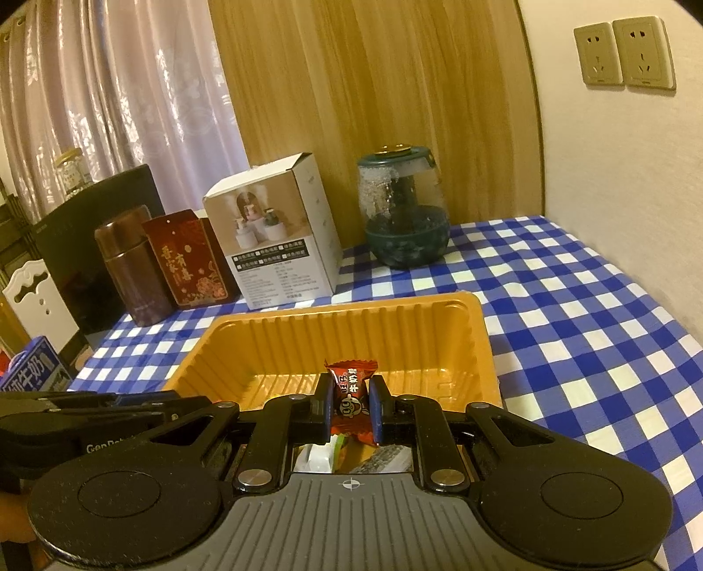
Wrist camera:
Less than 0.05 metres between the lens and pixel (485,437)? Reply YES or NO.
NO
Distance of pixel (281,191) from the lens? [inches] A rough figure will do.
about 15 inches
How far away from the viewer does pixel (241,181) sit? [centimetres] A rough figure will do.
about 38 centimetres
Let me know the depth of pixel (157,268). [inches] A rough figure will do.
about 19 inches
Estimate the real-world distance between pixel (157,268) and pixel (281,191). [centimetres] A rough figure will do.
about 28 centimetres
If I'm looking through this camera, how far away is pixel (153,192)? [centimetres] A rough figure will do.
about 81 centimetres
